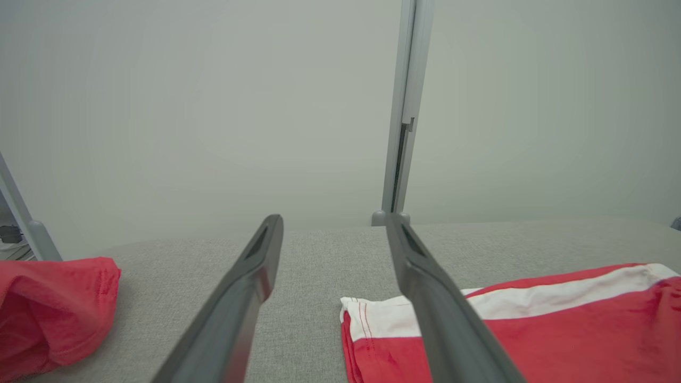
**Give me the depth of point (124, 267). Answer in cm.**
Somewhere near 33.6 centimetres.

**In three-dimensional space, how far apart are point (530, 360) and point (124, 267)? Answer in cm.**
They're about 45.9 centimetres apart.

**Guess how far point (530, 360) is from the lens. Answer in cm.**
19.7 centimetres or so.

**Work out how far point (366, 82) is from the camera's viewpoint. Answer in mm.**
That's 608 millimetres.

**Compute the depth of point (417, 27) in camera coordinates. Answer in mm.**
564 millimetres.

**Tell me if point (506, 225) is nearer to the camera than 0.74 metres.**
yes

